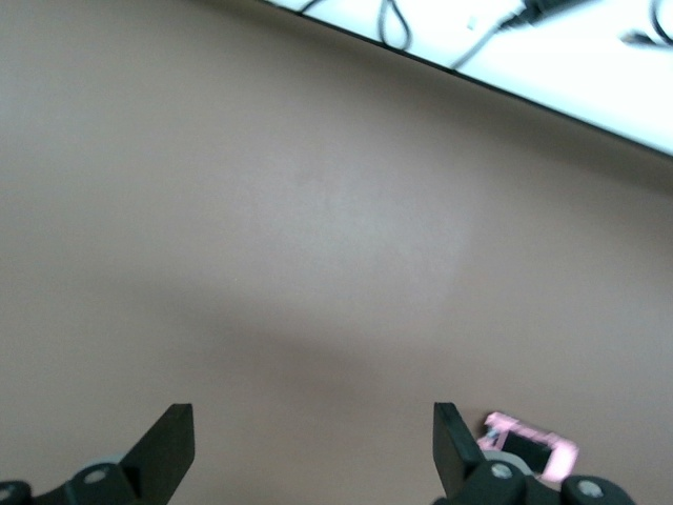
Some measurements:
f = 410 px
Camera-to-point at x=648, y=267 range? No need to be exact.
It's roughly 56 centimetres from the lens.

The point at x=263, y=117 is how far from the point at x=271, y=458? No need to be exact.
Best guess: 45 centimetres.

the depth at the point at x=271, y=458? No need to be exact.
Maybe 53 centimetres.

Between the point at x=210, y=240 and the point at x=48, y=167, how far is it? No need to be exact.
Approximately 23 centimetres.

